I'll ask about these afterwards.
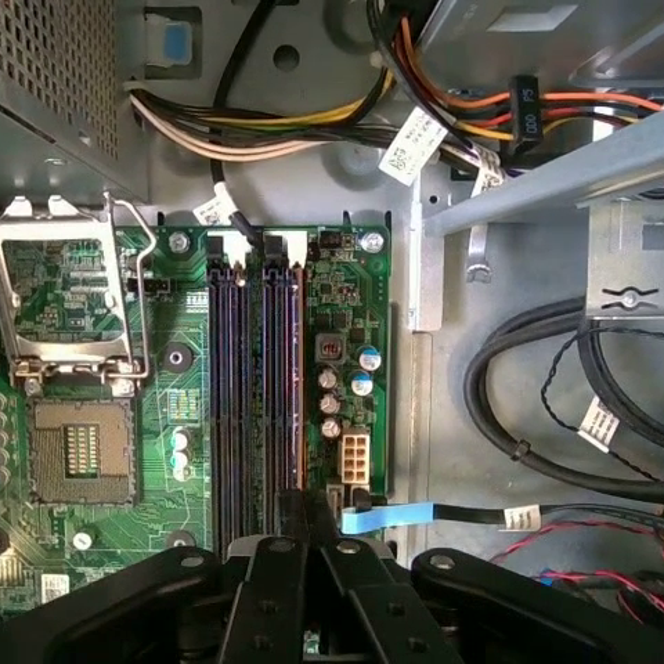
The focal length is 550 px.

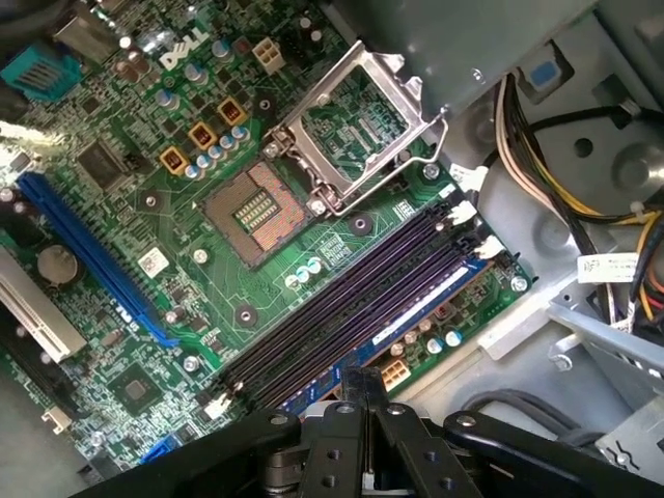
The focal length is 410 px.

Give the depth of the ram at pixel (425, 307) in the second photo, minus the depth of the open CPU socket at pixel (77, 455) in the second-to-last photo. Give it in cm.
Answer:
-3.3 centimetres
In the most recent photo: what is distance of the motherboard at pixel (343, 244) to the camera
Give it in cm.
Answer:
20.7 centimetres
